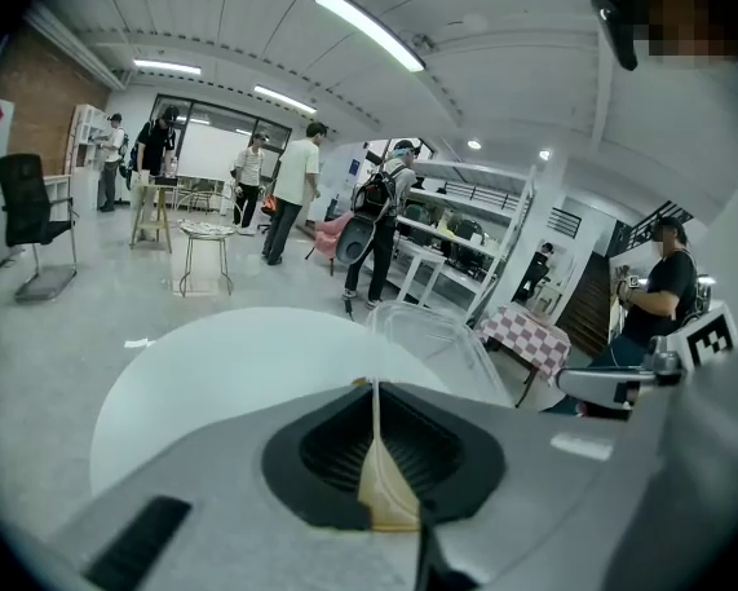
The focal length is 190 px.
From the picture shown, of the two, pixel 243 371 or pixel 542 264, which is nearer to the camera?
pixel 243 371

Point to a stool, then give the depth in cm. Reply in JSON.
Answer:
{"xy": [204, 229], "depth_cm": 164.6}

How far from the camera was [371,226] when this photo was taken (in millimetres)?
2294

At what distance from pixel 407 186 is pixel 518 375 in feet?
10.216

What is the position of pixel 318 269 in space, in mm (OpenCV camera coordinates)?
(-941, -481, 3548)

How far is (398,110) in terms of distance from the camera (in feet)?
11.469

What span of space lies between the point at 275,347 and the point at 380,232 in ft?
7.141

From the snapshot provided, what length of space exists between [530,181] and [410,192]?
6.938 feet

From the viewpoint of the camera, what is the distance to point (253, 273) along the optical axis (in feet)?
8.479

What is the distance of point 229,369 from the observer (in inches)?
12.88

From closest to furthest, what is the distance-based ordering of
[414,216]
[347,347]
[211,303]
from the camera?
1. [347,347]
2. [211,303]
3. [414,216]

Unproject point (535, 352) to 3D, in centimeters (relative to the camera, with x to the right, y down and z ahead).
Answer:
(172.0, 61.0, 161.8)

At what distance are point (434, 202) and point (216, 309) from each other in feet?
13.273

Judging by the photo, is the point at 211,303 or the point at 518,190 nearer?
the point at 211,303

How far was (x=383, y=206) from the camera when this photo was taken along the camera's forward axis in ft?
7.249

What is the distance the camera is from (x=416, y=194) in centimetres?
348.3

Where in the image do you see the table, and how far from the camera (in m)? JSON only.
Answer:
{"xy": [210, 376], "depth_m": 0.295}

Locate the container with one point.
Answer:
(434, 344)

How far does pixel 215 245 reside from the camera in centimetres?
294.5

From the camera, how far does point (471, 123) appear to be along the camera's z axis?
2.945 metres
